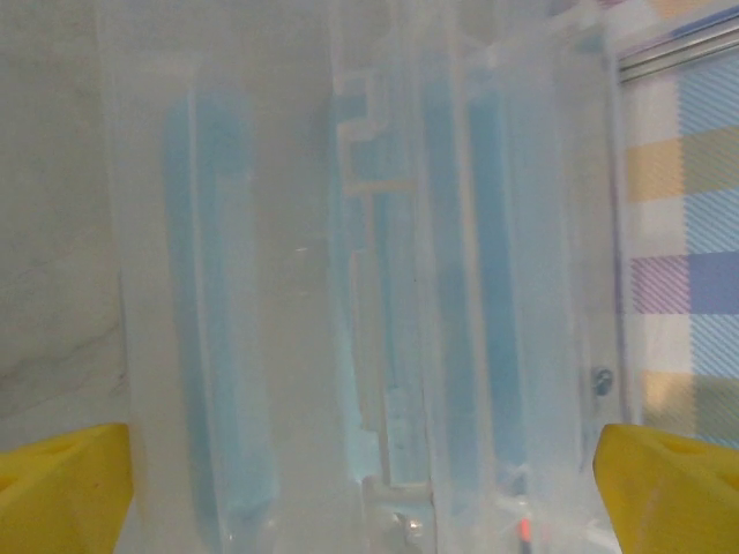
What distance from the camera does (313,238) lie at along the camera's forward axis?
0.917 feet

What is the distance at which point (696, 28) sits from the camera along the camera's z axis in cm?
61.8

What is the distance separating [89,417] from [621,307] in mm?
701

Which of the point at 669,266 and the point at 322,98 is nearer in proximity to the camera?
the point at 322,98

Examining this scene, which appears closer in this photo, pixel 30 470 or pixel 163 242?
pixel 30 470

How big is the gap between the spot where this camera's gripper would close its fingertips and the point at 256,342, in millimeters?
165

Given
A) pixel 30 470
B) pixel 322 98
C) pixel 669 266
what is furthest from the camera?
pixel 669 266

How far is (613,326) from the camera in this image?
2.129 feet

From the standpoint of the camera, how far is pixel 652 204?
688 millimetres

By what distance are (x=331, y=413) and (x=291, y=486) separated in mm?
48

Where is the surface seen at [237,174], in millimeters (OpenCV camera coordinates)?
(-68, -56, 245)

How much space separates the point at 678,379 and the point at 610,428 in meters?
0.715

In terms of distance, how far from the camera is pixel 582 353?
56.4 cm

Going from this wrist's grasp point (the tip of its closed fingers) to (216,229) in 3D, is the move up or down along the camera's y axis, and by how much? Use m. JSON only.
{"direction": "up", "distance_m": 0.061}

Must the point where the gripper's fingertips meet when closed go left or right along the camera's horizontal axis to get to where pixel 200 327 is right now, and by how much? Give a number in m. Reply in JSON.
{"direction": "left", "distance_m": 0.082}

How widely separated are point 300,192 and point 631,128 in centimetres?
66.2

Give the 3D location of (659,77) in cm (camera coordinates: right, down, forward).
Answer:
(45.1, -30.5, 68.1)

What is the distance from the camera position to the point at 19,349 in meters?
0.179

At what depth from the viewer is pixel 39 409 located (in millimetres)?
183

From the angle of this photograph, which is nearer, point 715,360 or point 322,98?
point 322,98

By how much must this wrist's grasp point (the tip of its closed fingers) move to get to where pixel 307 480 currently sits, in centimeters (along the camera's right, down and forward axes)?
(-3.4, 8.6, 17.8)

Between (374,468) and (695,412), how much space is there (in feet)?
1.895

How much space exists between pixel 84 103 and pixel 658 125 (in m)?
0.766

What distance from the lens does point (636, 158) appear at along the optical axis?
0.705 metres

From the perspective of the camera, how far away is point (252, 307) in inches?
9.70

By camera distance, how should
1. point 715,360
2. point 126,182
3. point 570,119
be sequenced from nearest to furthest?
point 126,182 < point 570,119 < point 715,360

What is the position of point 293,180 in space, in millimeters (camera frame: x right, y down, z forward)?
(-41, -59, 271)
